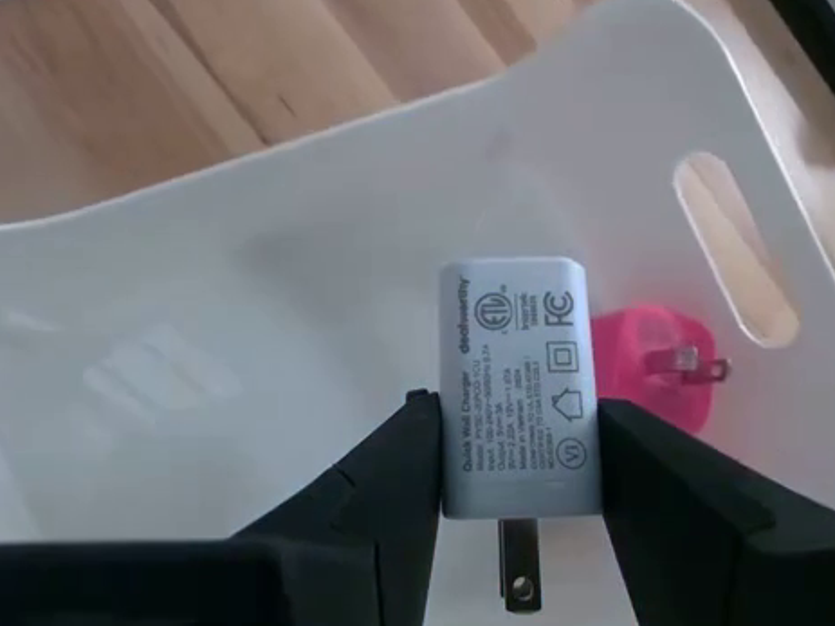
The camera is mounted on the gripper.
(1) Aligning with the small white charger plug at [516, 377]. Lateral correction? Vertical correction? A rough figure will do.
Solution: 0 centimetres to the left / 1 centimetre up
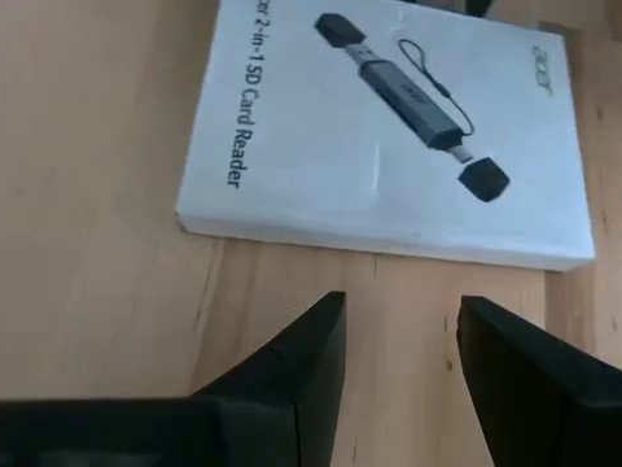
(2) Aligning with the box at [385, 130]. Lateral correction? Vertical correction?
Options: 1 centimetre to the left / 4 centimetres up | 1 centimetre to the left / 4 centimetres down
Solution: 1 centimetre to the left / 4 centimetres up
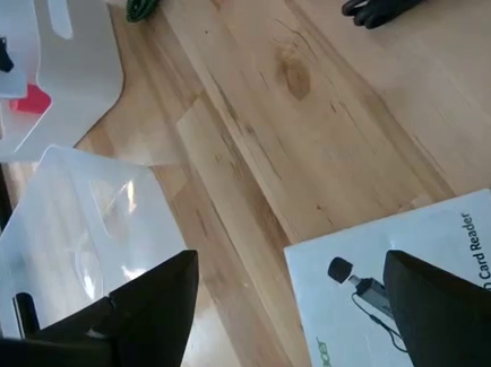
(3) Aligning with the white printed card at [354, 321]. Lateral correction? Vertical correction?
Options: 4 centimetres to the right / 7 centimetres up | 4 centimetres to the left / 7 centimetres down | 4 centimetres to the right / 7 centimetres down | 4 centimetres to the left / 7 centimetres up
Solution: 4 centimetres to the right / 7 centimetres down
